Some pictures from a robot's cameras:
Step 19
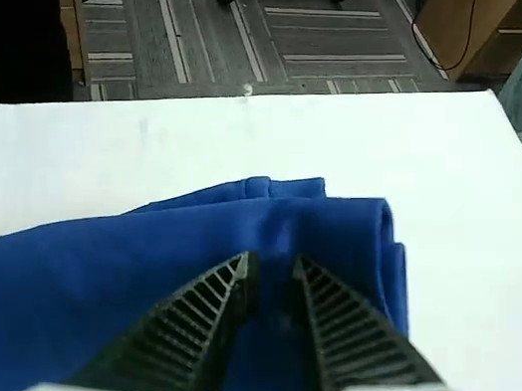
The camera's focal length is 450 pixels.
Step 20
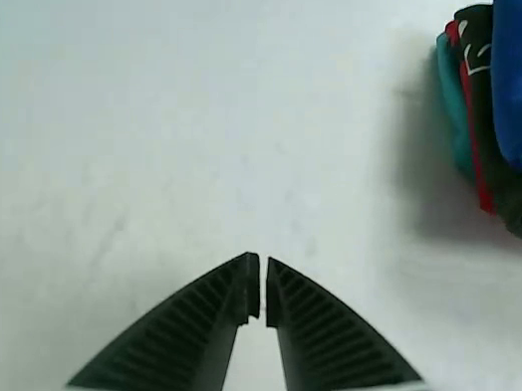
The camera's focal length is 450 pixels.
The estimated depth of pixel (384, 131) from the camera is 26.6 centimeters.
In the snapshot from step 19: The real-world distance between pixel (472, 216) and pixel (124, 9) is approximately 141.3 centimeters.
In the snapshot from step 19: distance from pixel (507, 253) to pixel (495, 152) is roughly 9.3 centimeters
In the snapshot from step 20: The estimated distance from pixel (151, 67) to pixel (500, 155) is 22.2 centimeters.
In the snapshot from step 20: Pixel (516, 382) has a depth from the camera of 17.7 centimeters.
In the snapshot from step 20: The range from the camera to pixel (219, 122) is 27.3 centimeters.
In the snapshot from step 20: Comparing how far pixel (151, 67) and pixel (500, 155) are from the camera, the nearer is pixel (500, 155).
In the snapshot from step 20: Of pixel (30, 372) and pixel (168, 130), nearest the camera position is pixel (30, 372).
